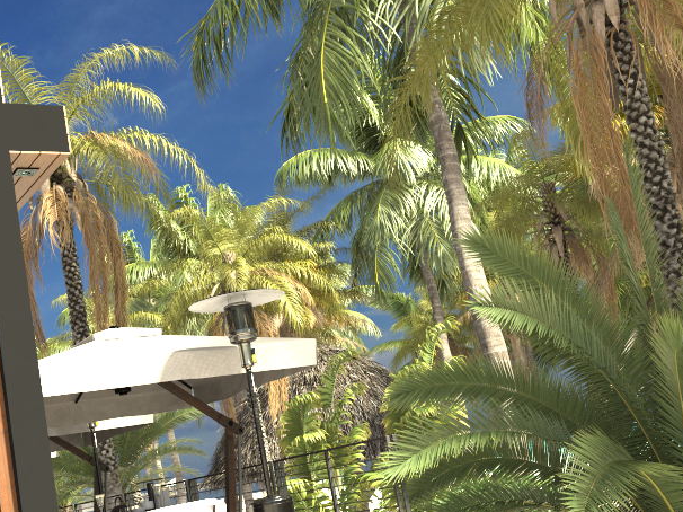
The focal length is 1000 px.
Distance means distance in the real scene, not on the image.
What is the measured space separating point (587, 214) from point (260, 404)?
33.3 ft

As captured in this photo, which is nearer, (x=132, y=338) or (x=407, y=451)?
(x=407, y=451)

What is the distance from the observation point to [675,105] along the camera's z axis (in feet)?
36.9

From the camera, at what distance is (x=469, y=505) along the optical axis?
7.70 meters

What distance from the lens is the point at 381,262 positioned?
32.1 metres

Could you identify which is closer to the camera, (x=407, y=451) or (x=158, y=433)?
(x=407, y=451)

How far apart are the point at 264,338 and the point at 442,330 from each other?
9.37 metres

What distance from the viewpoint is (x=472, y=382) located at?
8.47 meters

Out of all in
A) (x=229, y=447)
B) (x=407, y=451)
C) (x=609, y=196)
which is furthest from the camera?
(x=609, y=196)

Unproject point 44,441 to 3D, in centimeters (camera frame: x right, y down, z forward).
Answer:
(-166, 103, 556)

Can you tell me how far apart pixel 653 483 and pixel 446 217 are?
956 inches

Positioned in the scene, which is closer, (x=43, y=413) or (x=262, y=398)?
(x=43, y=413)

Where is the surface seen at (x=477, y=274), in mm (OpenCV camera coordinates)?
(2087, 289, 15325)

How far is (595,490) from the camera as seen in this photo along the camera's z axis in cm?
596

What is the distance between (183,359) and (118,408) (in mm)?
2421

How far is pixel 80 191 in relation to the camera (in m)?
22.3

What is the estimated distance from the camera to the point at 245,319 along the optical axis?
279 inches

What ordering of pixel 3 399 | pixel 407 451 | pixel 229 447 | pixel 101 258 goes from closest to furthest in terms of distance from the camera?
1. pixel 3 399
2. pixel 407 451
3. pixel 229 447
4. pixel 101 258

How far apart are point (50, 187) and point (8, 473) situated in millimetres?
17751

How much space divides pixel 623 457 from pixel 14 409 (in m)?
3.90

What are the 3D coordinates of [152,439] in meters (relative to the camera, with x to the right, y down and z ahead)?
(-4.15, 4.03, 21.86)

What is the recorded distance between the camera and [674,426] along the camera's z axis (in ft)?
25.9

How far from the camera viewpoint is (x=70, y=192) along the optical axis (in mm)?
22668
